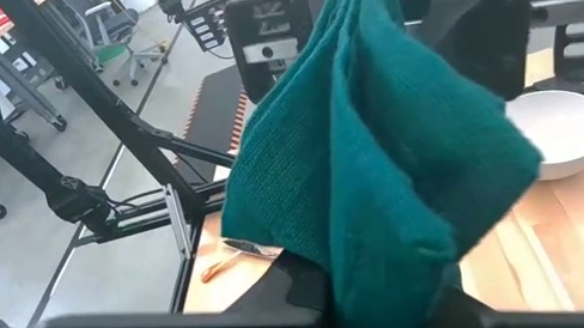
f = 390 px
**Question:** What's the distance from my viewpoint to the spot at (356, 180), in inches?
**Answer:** Estimated at 2.8 inches.

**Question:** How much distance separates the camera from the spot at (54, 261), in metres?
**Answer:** 2.443 metres, roughly.

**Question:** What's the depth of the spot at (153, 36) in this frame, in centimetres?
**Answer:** About 454.1 centimetres from the camera.

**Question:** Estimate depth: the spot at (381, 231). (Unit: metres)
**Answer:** Its depth is about 0.065 metres.

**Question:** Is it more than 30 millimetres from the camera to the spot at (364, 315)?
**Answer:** yes

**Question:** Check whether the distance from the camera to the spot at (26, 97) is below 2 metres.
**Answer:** no

